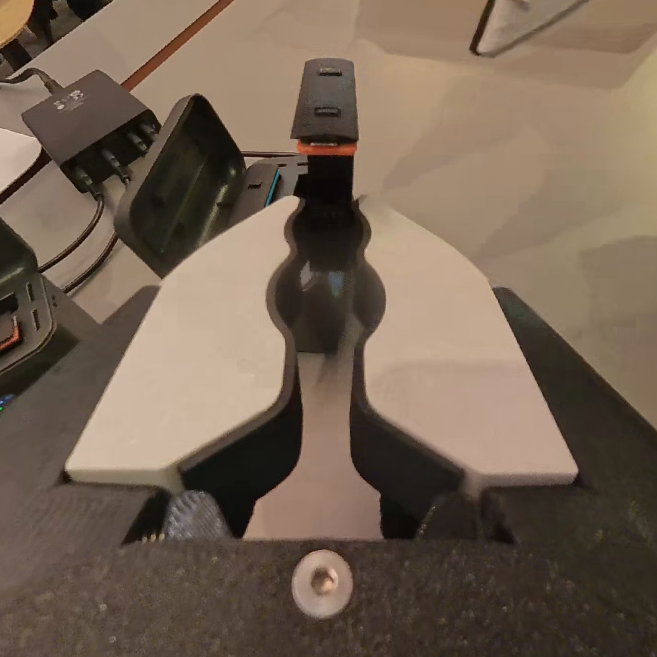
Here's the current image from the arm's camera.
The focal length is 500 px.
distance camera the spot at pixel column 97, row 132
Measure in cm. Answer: The spot at pixel column 97, row 132 sits about 31.4 cm away.
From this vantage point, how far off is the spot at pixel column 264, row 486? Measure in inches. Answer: Roughly 3.2 in.
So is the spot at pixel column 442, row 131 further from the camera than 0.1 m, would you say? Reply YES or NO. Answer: YES
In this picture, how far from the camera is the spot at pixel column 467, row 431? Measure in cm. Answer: 7.2 cm or so.
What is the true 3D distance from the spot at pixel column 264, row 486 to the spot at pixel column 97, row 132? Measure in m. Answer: About 0.314 m apart.
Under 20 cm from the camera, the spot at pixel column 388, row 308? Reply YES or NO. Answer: YES
